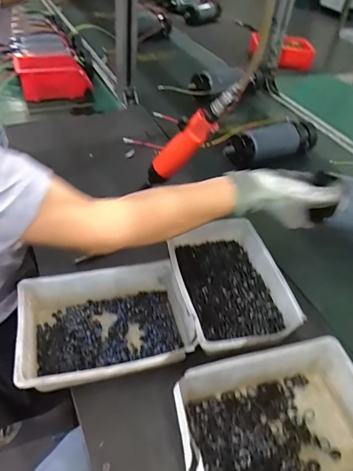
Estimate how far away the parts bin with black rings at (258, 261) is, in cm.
53.1
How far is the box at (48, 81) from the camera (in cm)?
98.8
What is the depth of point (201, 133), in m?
0.556
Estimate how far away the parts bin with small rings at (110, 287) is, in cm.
46.7
